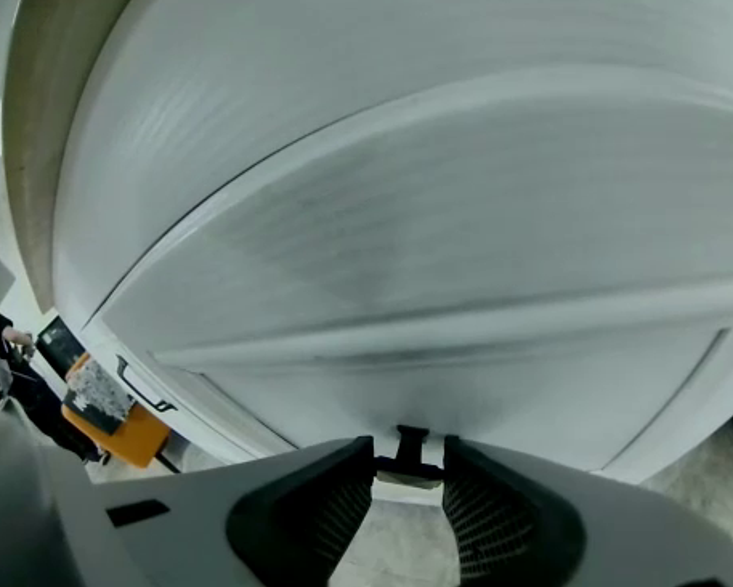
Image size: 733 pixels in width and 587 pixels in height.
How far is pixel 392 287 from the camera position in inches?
2.74

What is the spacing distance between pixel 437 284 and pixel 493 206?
0.084 ft

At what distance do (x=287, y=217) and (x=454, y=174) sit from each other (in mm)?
44

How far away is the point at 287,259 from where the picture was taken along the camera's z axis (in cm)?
7.5

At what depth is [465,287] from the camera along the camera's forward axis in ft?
0.203

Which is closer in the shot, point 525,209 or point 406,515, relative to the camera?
point 525,209

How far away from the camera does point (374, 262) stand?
66mm

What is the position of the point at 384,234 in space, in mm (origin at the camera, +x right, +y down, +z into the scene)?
(4, -15, 60)

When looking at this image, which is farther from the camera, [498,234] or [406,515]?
[406,515]

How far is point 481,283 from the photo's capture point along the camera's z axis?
0.059m

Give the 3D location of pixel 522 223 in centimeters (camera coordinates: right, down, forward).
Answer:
(3.4, -1.7, 4.6)

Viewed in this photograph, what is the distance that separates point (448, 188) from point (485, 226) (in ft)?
0.040

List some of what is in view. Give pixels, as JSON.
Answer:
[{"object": "small dark drawer handle", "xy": [409, 448]}]

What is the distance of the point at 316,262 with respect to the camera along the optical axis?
7.2 cm

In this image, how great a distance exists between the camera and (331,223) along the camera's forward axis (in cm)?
6.3

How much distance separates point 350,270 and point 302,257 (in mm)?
15

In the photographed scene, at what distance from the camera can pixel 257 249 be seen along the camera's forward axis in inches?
3.01
